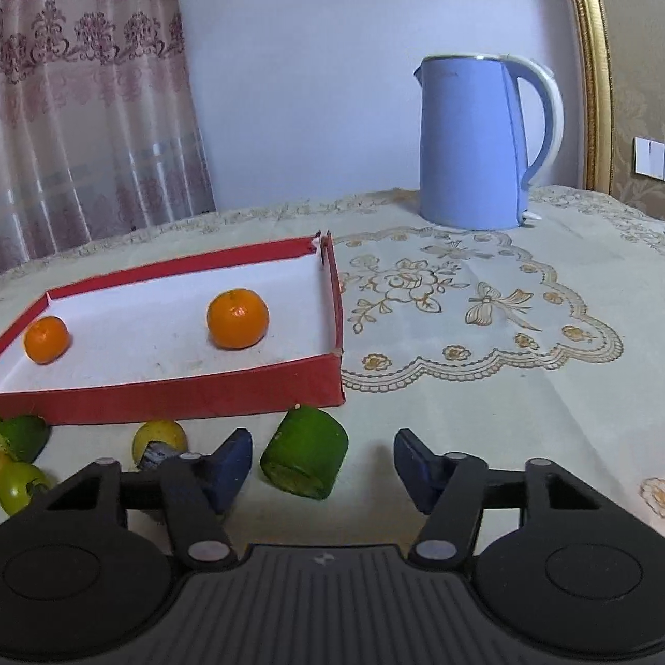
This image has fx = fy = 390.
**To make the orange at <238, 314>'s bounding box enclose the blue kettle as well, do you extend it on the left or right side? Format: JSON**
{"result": "right"}

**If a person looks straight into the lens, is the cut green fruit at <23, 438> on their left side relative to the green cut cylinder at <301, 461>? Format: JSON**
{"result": "no"}

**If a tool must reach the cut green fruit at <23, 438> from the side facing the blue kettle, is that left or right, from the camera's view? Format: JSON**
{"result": "right"}

